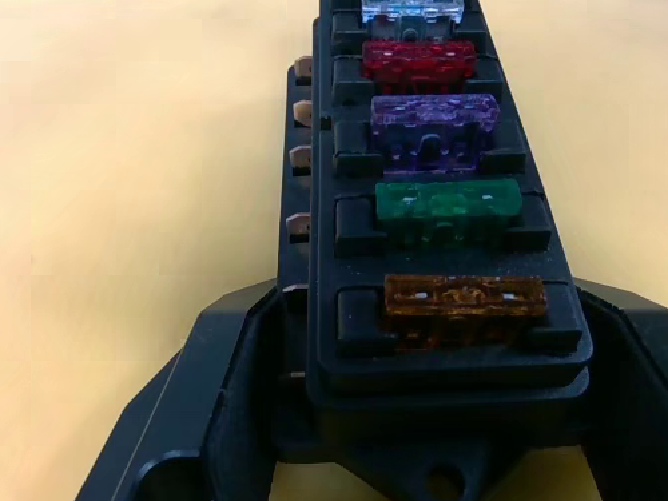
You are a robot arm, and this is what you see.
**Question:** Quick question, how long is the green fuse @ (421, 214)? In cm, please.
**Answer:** 2.1cm

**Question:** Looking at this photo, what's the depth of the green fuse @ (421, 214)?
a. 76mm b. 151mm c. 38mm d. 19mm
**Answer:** a

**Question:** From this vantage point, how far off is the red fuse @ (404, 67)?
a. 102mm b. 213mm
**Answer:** a

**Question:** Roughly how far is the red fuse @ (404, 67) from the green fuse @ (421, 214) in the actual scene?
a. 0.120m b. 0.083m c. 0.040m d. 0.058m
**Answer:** c

